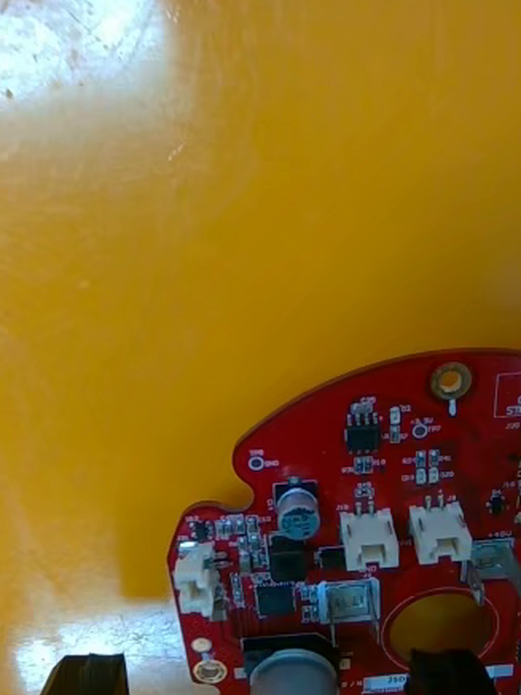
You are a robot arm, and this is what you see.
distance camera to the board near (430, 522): 0.096 m
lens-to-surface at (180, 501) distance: 0.111 m
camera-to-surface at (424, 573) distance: 0.104 m
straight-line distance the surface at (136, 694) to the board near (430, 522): 0.071 m
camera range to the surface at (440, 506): 0.099 m
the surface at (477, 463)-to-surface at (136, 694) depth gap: 0.023 m
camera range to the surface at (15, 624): 0.118 m
